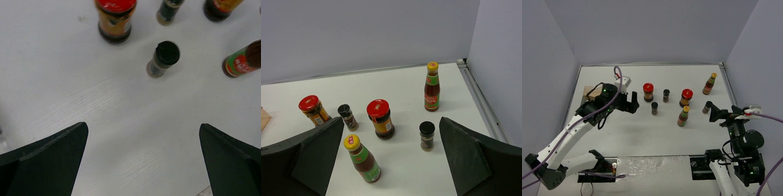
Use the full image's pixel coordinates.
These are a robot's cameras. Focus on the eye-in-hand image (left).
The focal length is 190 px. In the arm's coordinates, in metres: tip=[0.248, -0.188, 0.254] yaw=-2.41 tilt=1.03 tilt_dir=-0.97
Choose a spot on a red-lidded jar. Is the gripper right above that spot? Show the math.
Red-lidded jar: pixel (115, 12)
Spot straight below the gripper: (122, 128)
Offset right in the picture ≈ -0.024 m
Offset up in the picture ≈ 0.165 m
Picture right, in the arm's axes = (cos(yaw), sin(yaw)) = (cos(-2.41), sin(-2.41)) = (-0.744, -0.668)
Picture up, in the arm's axes = (-sin(yaw), cos(yaw)) = (0.668, -0.744)
Move = offset right × picture right + offset up × picture up = -0.024 × (-0.744, -0.668) + 0.165 × (0.668, -0.744) = (0.128, -0.107) m
New position = tip + move = (0.248, -0.188) + (0.128, -0.107) = (0.376, -0.295) m
Length of the move = √(0.128² + (-0.107)²) = 0.167 m
Lined up (within 0.02 m)? 0.167 ≥ 0.02, so no
